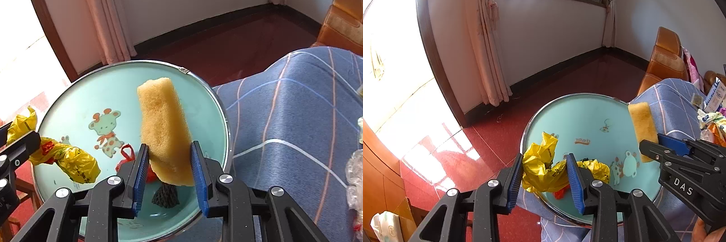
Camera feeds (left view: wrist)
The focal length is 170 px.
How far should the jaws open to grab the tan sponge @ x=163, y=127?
about 3.4 centimetres

